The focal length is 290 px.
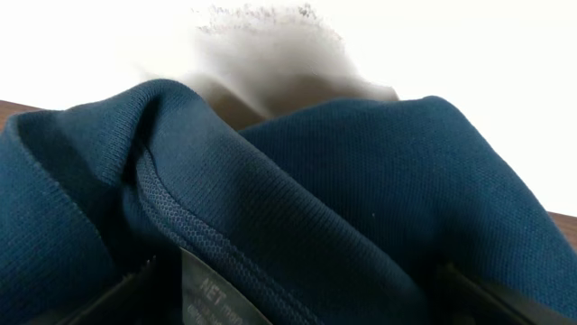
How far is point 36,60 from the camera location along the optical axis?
21.2 centimetres

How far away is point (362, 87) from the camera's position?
6.79 inches

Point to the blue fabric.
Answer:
[297, 181]

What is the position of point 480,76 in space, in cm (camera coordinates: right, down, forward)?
(10.0, -4.6, 15.3)

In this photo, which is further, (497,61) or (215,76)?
(215,76)

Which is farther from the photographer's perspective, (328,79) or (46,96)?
(46,96)

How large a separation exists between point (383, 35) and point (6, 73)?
0.291 m

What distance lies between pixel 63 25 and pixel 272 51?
0.434ft

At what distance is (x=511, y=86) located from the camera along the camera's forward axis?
15.4 centimetres

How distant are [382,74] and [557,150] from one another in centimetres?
13.6

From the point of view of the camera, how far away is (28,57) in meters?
0.211

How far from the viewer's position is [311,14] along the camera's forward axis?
14.0 cm

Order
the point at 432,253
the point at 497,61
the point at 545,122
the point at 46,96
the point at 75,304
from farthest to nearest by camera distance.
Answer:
1. the point at 46,96
2. the point at 545,122
3. the point at 497,61
4. the point at 432,253
5. the point at 75,304

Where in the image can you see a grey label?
[213, 293]

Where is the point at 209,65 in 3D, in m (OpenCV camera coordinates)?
(-0.050, -0.060, 0.180)

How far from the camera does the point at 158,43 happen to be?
174mm

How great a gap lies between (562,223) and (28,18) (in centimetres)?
44.2

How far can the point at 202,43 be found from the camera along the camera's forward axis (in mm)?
167

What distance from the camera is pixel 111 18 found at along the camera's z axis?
0.542ft
